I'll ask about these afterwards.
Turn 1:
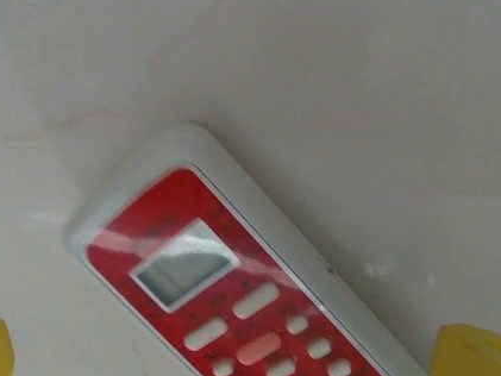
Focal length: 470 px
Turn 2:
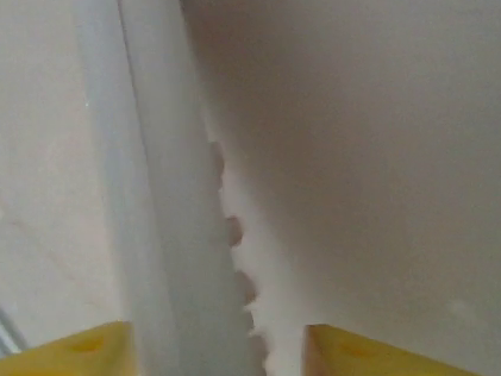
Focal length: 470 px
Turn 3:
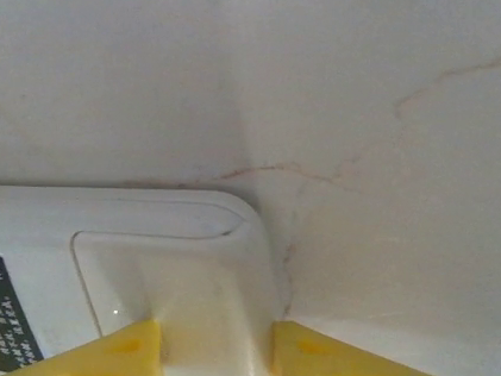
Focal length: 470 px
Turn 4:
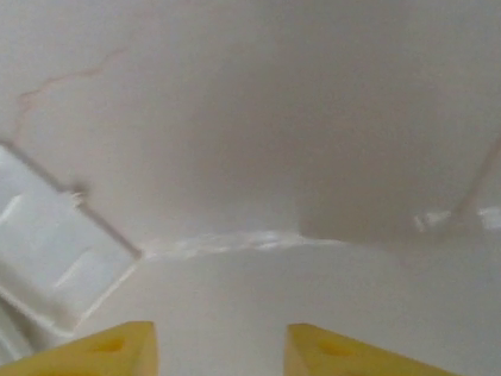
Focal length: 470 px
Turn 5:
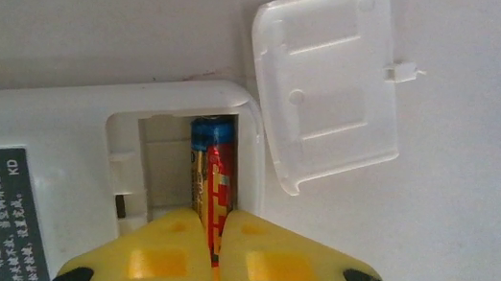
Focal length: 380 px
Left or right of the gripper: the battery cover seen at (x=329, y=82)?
right
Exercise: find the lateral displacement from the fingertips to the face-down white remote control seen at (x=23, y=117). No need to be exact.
4 cm to the left
